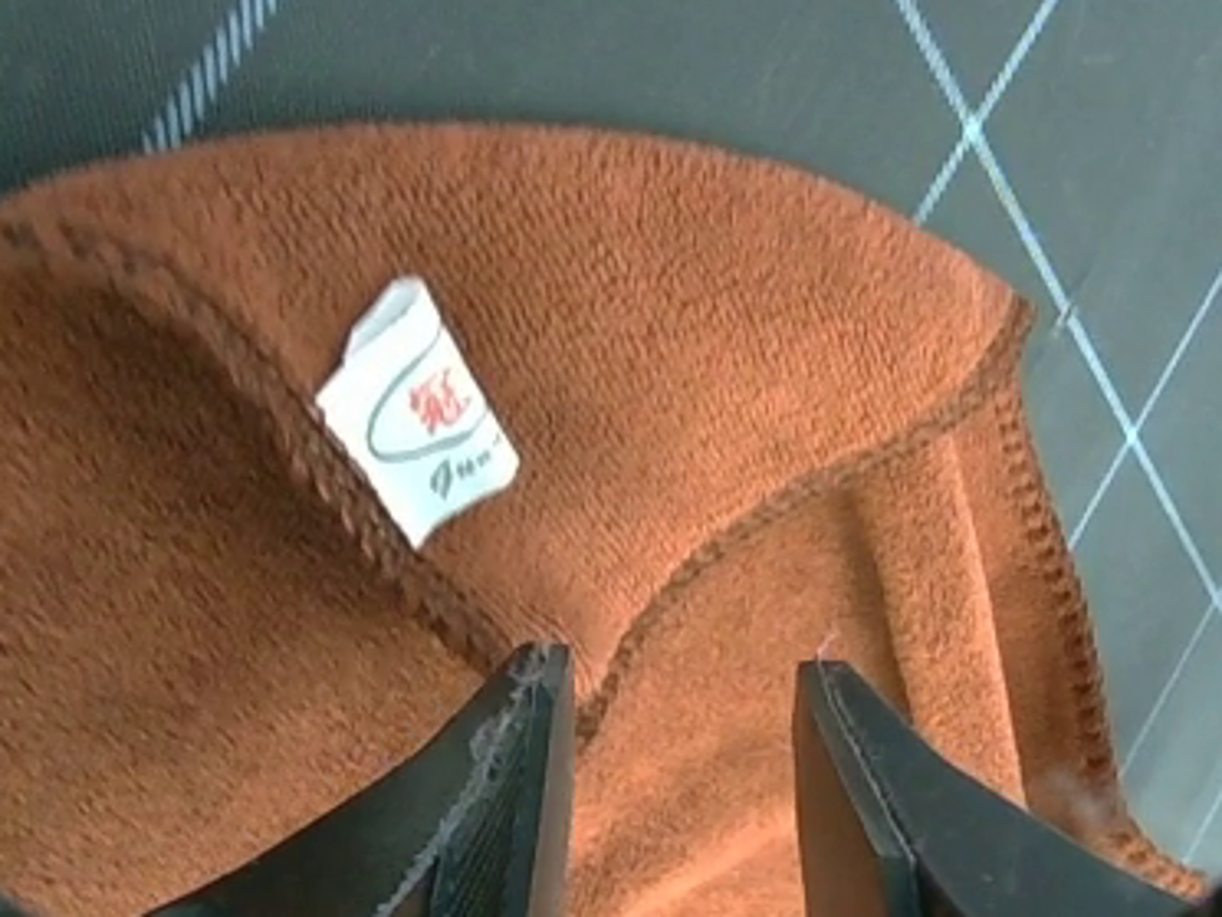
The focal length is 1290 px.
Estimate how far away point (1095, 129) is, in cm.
23.4
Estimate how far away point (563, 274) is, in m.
0.14
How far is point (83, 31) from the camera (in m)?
0.11
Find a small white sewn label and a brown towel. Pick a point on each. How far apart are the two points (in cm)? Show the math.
Small white sewn label: at (402, 399), depth ≈ 13.1 cm
Brown towel: at (44, 612), depth ≈ 12.4 cm
Difference in the image plane ≈ 4.0 cm
Depth difference = 13.1 - 12.4 = 0.7 cm
Distance = √(difference in the image plane² + depth difference²) = √(4.0² + 0.7²) = 4.1 cm
